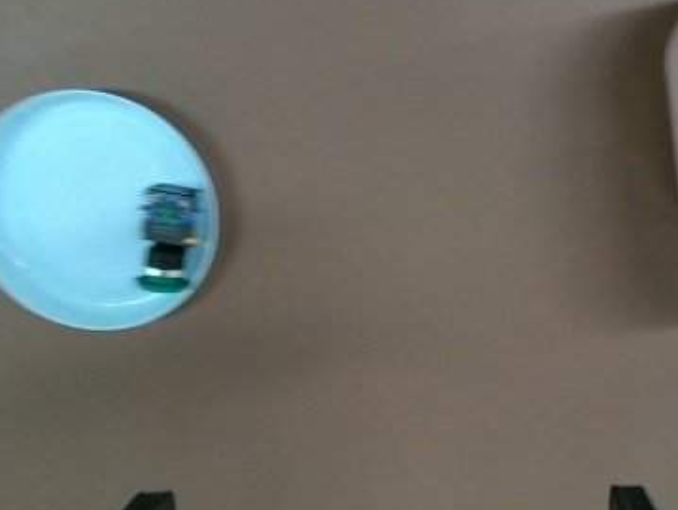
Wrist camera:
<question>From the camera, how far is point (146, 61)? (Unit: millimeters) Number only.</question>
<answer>558</answer>
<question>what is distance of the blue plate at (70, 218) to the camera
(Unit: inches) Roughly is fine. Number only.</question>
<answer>23</answer>
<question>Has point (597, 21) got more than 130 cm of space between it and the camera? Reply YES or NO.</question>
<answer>NO</answer>
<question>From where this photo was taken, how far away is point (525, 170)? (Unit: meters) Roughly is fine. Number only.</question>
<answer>0.55</answer>
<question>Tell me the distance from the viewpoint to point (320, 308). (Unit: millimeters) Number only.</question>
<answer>598</answer>
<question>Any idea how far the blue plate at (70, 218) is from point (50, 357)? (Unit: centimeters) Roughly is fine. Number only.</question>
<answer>12</answer>
